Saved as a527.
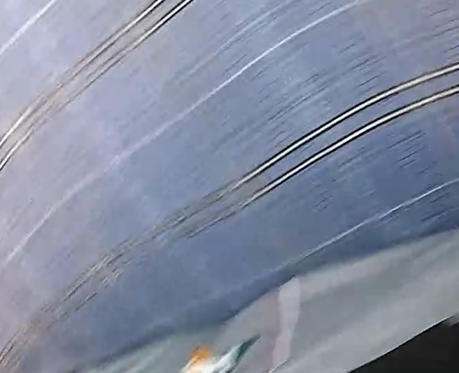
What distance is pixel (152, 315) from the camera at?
429 mm
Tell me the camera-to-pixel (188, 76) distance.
339 mm
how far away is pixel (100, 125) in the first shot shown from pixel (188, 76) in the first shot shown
89 mm
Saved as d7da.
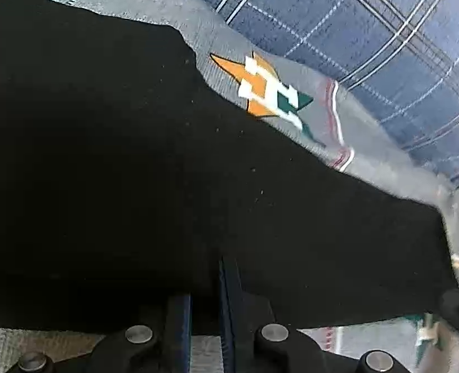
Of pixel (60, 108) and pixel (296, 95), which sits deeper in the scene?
Pixel (296, 95)
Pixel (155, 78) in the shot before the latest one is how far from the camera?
345 mm
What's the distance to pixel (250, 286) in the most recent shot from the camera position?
144 mm
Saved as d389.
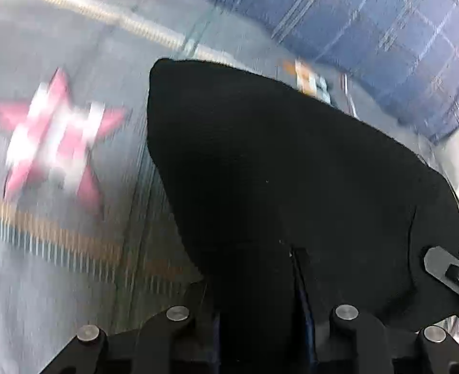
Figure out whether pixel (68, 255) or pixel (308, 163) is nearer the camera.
Pixel (308, 163)
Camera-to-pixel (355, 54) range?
411 mm
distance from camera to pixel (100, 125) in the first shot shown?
365 mm
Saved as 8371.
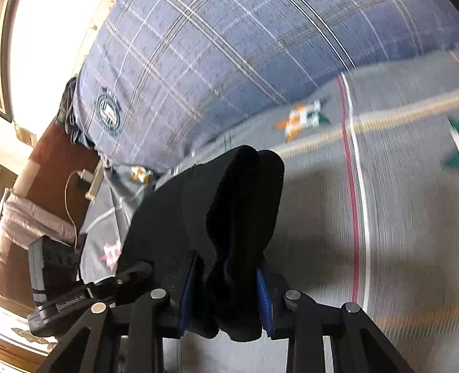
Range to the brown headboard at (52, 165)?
595 mm
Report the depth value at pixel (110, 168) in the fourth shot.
650 mm
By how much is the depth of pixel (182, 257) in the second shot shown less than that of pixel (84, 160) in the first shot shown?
251 mm
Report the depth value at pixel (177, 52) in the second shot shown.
166 mm
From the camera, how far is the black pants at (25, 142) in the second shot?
103 mm
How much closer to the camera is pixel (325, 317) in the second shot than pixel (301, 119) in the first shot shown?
162 mm
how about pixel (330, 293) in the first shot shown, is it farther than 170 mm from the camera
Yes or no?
Yes
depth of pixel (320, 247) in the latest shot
174 mm
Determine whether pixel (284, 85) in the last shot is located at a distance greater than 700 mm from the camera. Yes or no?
No
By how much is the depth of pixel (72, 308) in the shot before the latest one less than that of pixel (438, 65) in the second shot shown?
163 mm
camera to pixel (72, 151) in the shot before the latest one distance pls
177 mm
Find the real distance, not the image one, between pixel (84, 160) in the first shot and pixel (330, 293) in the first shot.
247 mm
